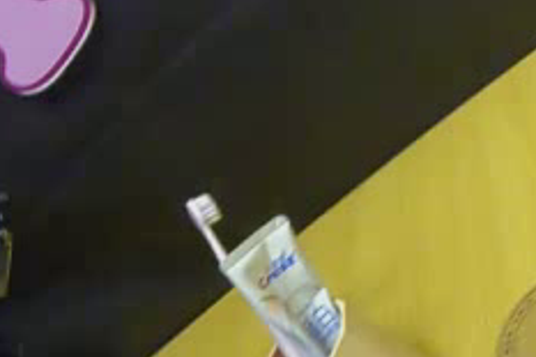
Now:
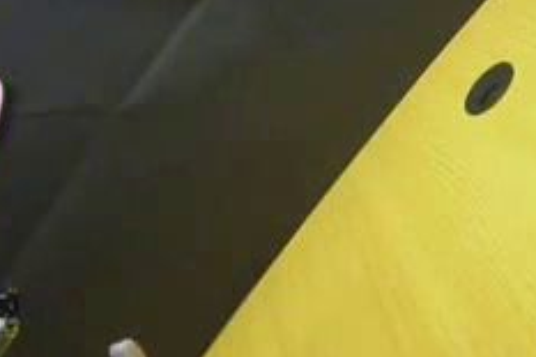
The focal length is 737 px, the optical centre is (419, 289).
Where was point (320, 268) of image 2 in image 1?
out of view
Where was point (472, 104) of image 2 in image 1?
out of view
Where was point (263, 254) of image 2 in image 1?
[512, 53]
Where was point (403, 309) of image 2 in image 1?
out of view
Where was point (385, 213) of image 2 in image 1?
out of view
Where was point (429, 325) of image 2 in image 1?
out of view
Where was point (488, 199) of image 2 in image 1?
out of view
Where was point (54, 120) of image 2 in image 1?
out of view
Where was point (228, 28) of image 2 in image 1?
out of view
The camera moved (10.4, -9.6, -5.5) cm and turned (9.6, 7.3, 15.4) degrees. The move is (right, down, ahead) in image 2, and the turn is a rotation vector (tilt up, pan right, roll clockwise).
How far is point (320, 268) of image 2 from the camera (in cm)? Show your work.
In image 1: out of view, so can't triangulate
Depth by eye: about 62.5 cm
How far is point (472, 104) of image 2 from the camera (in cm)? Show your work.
In image 1: out of view, so can't triangulate
Depth by eye: about 54.8 cm
